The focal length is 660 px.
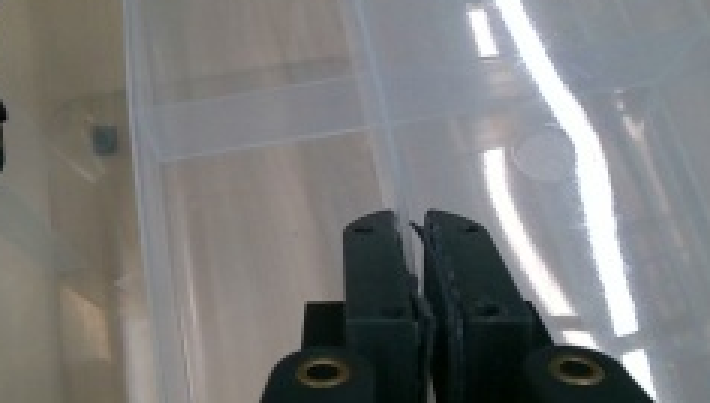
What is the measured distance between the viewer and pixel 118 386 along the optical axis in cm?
28.2

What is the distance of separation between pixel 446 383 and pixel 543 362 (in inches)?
0.53

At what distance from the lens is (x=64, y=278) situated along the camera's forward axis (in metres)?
0.30

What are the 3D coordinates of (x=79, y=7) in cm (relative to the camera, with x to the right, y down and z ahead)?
(-14.9, -10.5, 35.7)

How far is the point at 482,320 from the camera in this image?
77 mm

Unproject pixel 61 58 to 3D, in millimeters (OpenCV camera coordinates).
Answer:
(-154, -75, 344)

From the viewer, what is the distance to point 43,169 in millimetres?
319

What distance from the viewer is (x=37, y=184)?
1.037ft

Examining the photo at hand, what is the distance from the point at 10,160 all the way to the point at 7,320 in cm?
8.0

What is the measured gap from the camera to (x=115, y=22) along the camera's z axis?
1.165 ft

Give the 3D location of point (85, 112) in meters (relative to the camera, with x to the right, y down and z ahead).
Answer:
(-0.136, -0.045, 0.332)

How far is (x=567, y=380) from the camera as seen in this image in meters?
0.07

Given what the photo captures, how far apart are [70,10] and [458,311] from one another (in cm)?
34.2

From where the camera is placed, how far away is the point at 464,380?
7.8cm

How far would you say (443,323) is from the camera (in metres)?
0.08
